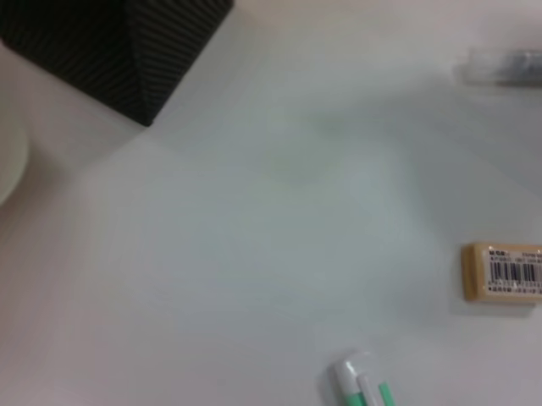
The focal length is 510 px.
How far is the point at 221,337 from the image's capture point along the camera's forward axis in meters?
0.189

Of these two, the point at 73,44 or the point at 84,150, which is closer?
the point at 73,44

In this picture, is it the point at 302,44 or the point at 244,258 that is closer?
the point at 244,258

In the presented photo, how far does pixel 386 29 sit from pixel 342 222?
0.306ft

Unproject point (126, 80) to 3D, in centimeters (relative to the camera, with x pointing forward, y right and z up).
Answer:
(17.9, -4.8, 4.3)

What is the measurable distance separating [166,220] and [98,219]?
25mm

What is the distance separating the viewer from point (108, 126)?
20.7cm

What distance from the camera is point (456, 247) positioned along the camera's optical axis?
0.685ft

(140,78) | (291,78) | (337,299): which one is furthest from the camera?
(291,78)

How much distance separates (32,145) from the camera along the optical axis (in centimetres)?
20.1

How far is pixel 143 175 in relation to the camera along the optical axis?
0.203 metres

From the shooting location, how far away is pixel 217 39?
0.222 m

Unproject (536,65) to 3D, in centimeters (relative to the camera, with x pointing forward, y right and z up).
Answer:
(22.2, 11.5, 6.0)

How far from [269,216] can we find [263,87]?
0.056 metres

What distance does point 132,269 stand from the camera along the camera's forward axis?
0.632 feet

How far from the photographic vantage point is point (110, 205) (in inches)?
7.80

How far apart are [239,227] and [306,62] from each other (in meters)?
0.080

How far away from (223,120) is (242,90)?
0.054 ft

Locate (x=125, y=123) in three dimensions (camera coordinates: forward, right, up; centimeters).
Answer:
(20.8, -5.6, 3.3)

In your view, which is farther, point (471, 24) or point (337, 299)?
point (471, 24)

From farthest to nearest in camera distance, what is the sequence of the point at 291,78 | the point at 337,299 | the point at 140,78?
the point at 291,78 → the point at 337,299 → the point at 140,78

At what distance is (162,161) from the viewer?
205 millimetres

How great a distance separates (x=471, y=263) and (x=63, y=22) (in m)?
0.168
